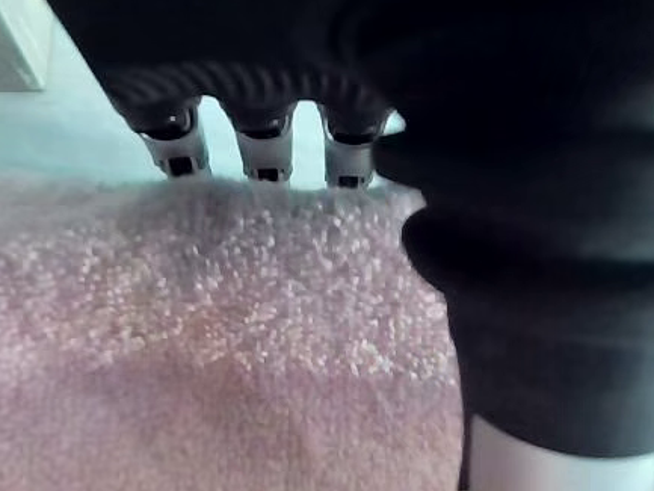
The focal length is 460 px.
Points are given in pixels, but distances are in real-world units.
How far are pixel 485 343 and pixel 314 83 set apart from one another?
0.06 metres

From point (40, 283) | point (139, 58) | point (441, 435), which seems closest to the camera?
point (139, 58)

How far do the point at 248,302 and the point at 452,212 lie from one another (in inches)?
3.29

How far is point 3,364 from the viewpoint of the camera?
13.5cm

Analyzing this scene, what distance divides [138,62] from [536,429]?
9.4cm

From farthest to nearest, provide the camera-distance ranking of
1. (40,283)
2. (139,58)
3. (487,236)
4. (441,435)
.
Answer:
(40,283), (441,435), (139,58), (487,236)

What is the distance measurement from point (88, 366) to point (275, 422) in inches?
2.34

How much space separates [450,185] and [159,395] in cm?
10.6

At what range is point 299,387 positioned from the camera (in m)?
0.12

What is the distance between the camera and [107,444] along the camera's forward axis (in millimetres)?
125

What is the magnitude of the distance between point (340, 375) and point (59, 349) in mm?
85

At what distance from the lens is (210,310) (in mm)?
134

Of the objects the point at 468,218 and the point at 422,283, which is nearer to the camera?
the point at 468,218

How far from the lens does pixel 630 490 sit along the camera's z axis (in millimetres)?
65

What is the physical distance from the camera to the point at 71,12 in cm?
8.0

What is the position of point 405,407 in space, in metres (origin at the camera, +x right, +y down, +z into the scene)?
(0.022, 0.045, 0.123)

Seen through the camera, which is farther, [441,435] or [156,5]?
[441,435]

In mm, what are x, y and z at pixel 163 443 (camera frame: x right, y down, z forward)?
(-46, 56, 124)

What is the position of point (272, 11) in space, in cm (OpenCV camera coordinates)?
(-0.8, -3.4, 7.1)

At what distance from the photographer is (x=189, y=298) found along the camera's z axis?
0.14 metres

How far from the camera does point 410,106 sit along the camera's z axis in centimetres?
6.5

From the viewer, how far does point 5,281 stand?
0.470 ft
